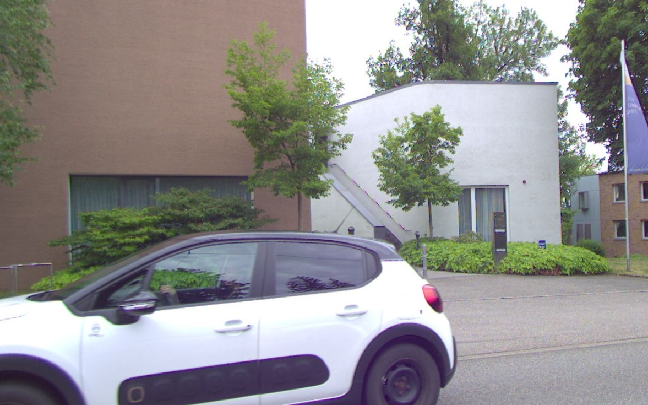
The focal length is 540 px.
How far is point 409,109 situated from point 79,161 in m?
11.1

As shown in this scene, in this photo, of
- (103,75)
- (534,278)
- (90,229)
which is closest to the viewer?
(90,229)

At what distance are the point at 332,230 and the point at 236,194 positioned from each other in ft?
27.3

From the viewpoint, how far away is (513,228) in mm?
22410

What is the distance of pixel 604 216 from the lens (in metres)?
45.6

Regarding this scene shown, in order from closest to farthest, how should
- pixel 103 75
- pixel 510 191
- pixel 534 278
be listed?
pixel 534 278
pixel 103 75
pixel 510 191

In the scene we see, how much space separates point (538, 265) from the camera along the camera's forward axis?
1552cm

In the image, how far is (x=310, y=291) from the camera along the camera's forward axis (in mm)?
4345

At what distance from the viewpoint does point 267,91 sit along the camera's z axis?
45.4ft

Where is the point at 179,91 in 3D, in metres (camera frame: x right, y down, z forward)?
(-3.96, -2.94, 15.59)

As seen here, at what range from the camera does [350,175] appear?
2606 centimetres

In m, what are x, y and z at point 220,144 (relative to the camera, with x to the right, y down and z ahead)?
(-2.90, -1.57, 15.78)

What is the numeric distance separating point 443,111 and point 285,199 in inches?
369

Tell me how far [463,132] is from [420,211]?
369 centimetres

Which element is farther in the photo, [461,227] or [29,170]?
[461,227]

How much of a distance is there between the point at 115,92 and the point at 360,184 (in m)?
12.9

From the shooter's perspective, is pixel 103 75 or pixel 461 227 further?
pixel 461 227

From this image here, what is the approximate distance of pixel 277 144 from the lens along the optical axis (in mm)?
16323

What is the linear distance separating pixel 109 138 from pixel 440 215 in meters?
13.0

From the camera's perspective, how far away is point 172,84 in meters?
15.5

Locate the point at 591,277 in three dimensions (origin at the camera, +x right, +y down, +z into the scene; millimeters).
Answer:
(7425, 1997, 14390)

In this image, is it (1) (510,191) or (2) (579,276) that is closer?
(2) (579,276)

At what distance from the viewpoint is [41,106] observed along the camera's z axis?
1450 centimetres
